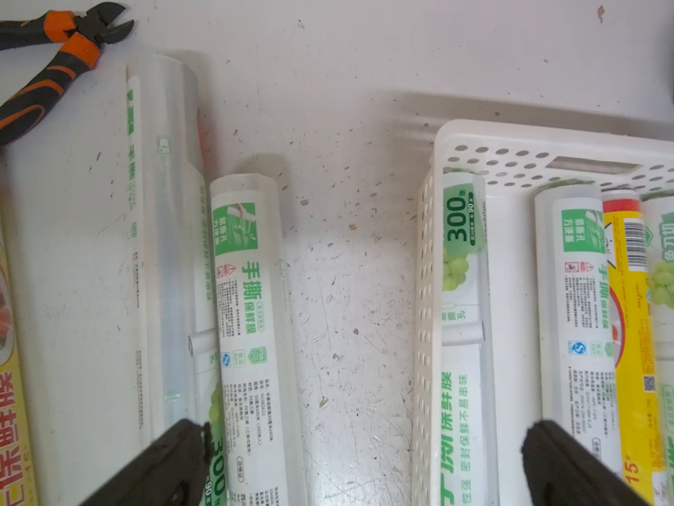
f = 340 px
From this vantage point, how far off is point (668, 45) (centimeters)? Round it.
Its depth is about 32 cm.
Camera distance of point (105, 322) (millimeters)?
Point (105, 322) sits about 269 mm away.
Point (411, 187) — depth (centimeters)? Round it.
It's 29 cm away.
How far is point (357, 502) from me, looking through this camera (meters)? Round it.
That's 0.25 m.
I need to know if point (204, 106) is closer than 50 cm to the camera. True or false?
true
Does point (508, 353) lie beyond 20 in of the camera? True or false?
false
